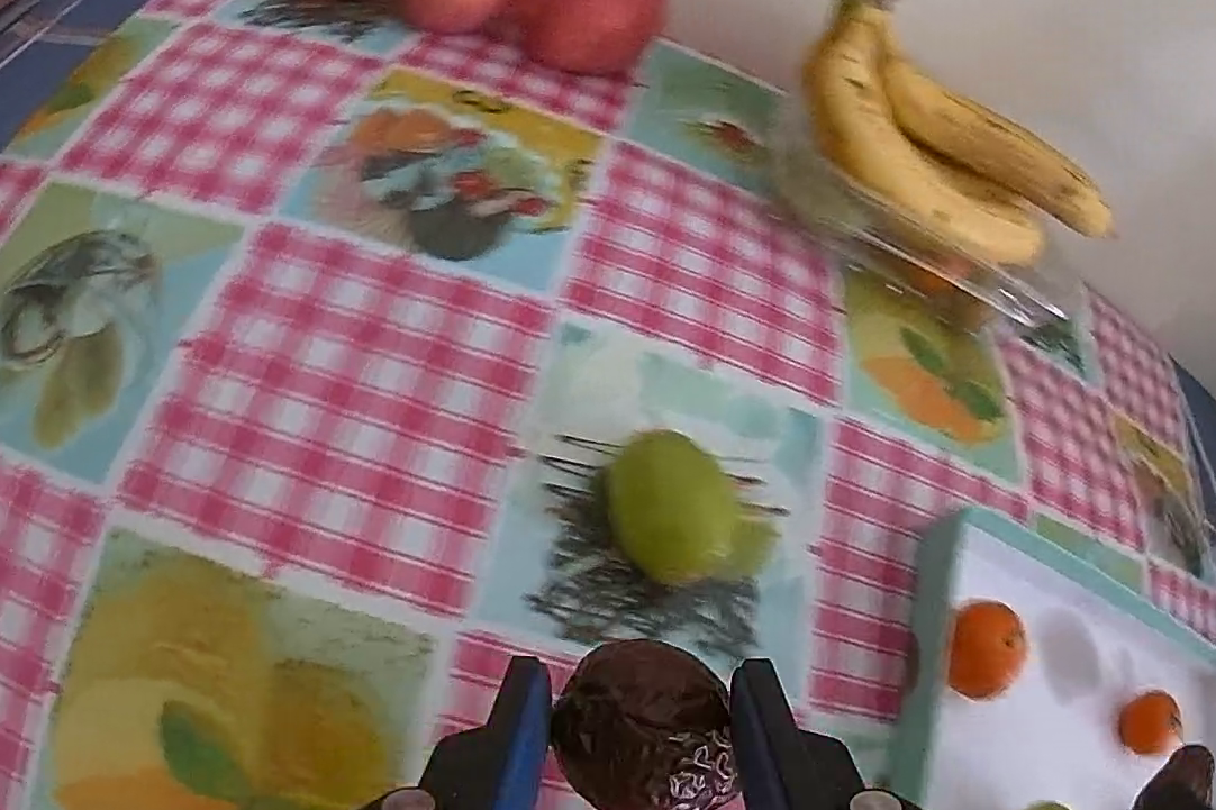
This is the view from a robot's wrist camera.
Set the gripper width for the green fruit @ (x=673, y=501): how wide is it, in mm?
41 mm
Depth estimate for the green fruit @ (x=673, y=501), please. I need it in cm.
20.9 cm
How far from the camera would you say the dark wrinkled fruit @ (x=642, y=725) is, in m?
0.118 m
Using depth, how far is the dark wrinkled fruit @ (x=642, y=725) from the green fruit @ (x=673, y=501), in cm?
9.9 cm
